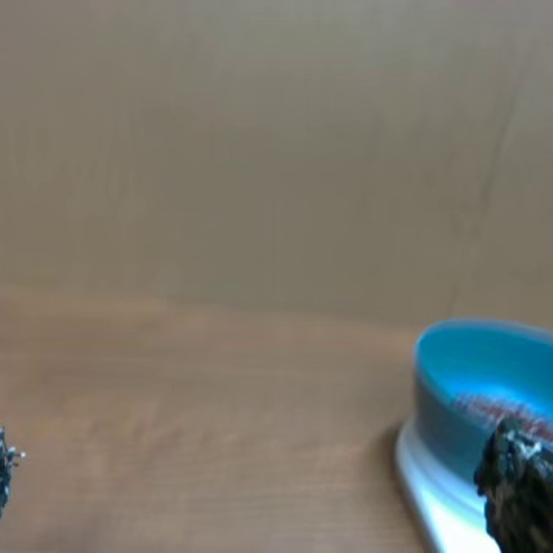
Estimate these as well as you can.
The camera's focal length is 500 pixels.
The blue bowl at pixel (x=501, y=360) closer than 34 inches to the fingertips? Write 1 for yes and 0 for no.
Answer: 1
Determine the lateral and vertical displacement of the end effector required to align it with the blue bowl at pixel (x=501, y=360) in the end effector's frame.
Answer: right by 8.5 inches, down by 7.1 inches
